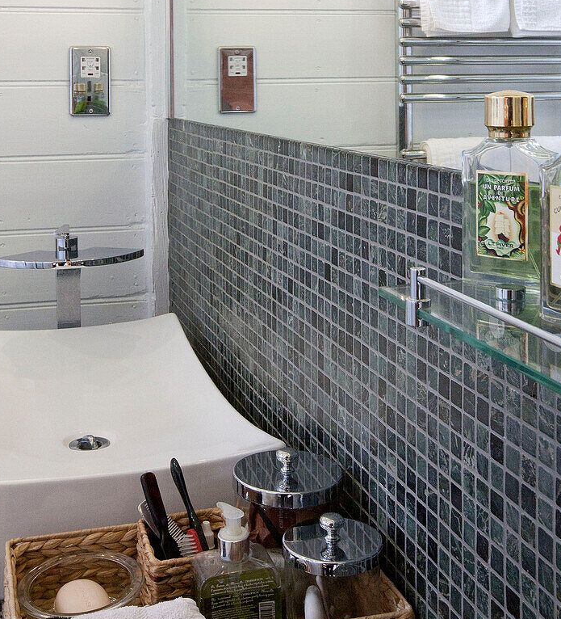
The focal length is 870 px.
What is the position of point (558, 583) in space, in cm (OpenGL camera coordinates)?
(18, -18, -59)

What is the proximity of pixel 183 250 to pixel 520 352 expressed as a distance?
4.52 feet

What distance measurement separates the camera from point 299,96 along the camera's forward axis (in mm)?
1069

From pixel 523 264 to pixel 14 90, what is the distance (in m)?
1.52

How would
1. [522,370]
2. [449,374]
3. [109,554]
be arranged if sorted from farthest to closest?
[109,554] > [449,374] > [522,370]

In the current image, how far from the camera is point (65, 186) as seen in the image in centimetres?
191

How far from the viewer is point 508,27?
60cm

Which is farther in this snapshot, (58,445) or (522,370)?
(58,445)

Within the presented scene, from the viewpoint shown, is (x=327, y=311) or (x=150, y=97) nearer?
(x=327, y=311)

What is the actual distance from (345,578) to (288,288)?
0.42 m

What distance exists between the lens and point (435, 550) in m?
0.76

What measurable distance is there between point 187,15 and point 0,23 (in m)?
0.42

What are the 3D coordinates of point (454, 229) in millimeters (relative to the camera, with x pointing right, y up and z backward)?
(135, 63, -686)

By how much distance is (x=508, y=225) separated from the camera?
0.56m

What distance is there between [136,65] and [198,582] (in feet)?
4.46

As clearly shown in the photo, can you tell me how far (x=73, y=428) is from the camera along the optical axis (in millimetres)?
1316

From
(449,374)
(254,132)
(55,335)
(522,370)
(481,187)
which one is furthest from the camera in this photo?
(55,335)

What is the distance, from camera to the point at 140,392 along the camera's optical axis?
143cm

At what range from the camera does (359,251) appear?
0.89 metres

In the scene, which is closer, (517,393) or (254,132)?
(517,393)

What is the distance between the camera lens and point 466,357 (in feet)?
2.25

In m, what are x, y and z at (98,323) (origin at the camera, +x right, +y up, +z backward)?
(-0.42, -0.03, -2.00)

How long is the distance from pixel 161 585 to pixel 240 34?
0.82 metres
